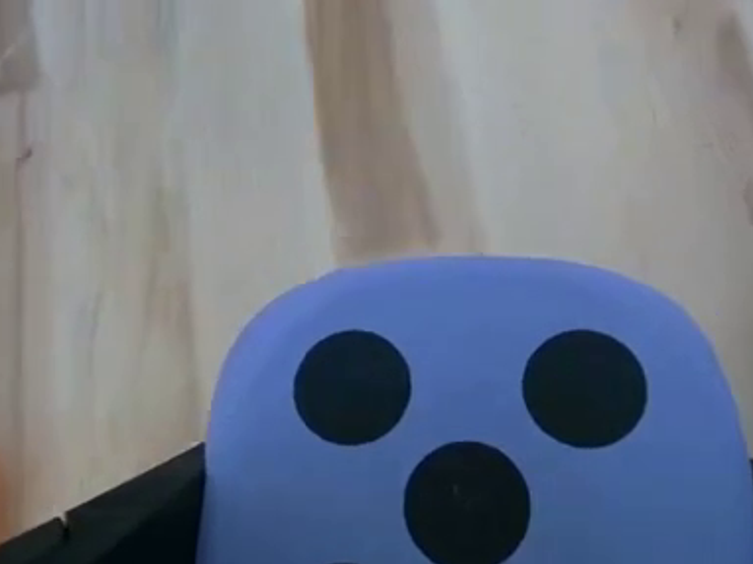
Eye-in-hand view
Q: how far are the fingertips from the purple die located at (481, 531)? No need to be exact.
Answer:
approximately 3cm
